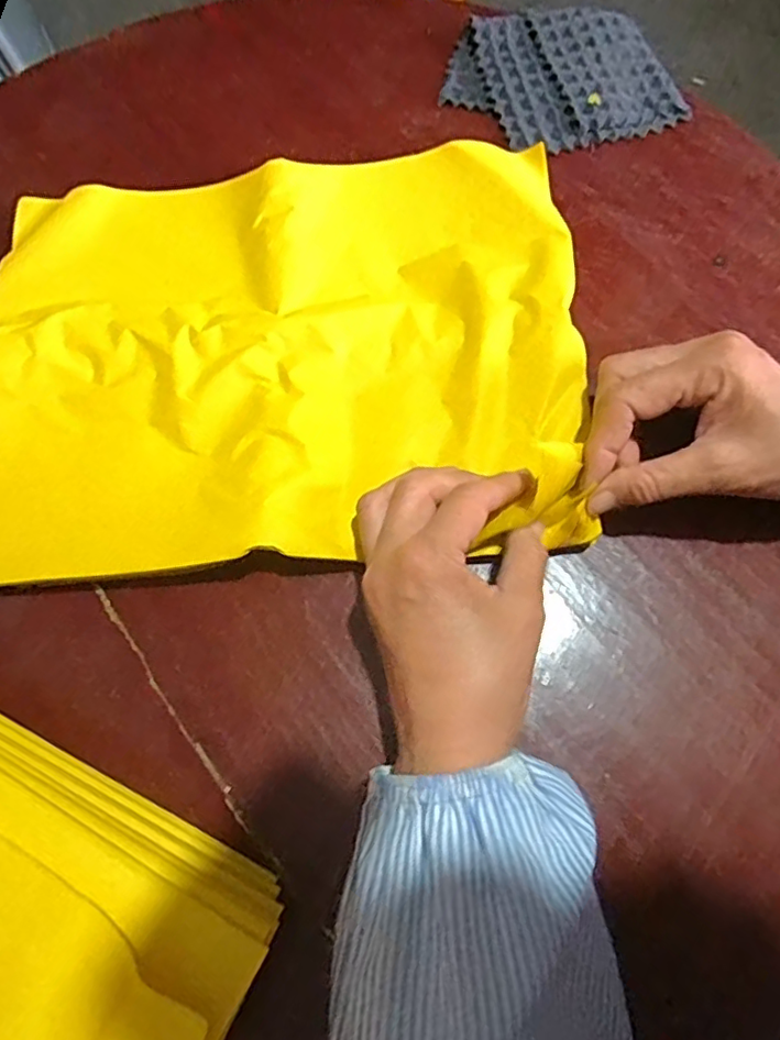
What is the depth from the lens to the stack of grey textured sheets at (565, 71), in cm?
43.2
